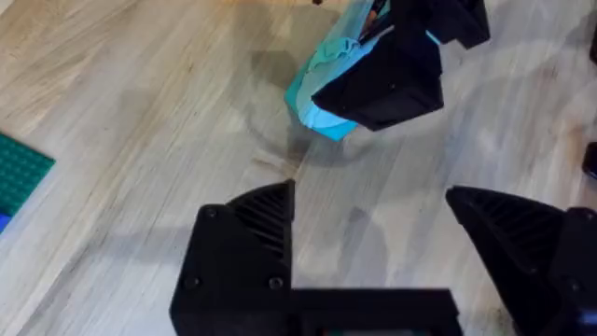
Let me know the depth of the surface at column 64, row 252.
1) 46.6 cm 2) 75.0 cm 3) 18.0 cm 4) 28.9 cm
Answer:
4
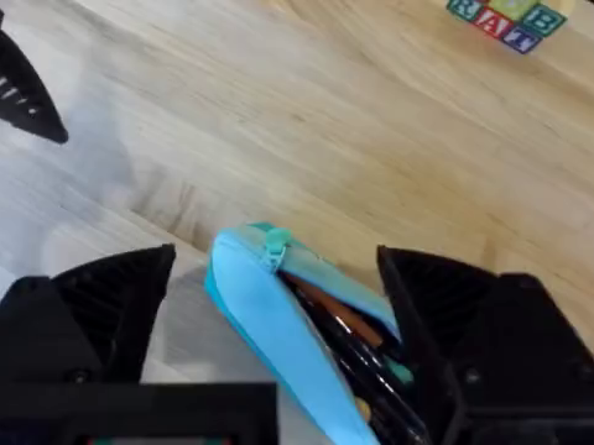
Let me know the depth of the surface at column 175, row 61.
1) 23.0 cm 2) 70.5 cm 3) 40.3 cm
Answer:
3
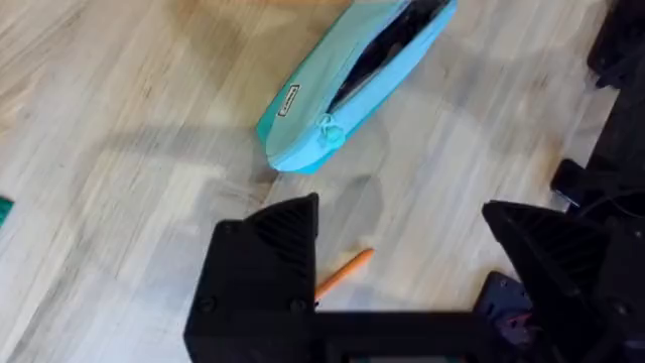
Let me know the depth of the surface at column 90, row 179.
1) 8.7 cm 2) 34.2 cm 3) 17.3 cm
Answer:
2
